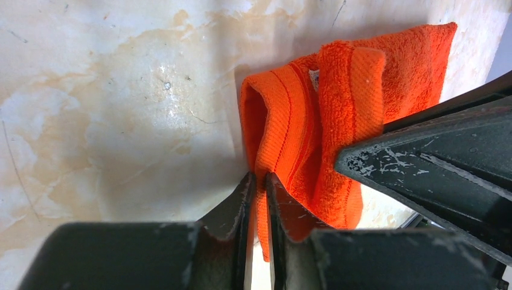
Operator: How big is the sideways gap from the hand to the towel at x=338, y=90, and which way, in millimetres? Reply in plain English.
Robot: The lateral offset of the towel at x=338, y=90 from the gripper fingertips is 34 mm right.
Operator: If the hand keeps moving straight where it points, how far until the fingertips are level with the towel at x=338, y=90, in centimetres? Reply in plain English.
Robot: Along the gripper's pointing direction, the towel at x=338, y=90 lies ahead of the fingertips by 1.1 cm.
